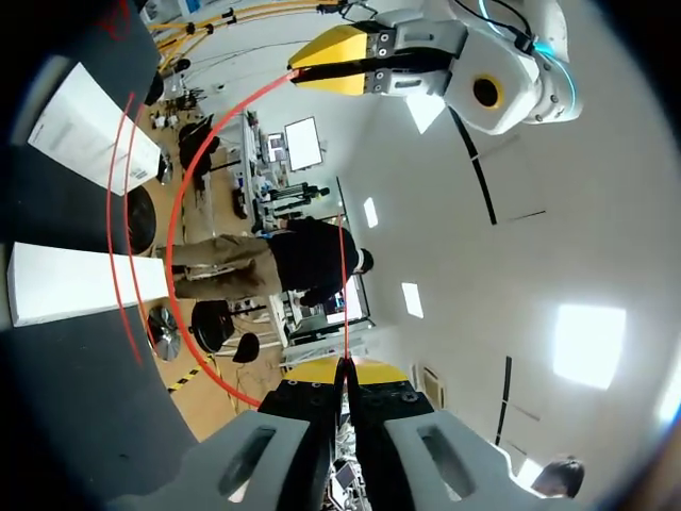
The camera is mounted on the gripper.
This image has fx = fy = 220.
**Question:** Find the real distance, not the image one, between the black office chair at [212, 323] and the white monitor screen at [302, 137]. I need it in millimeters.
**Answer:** 2063

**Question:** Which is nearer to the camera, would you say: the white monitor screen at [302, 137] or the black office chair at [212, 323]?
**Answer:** black office chair

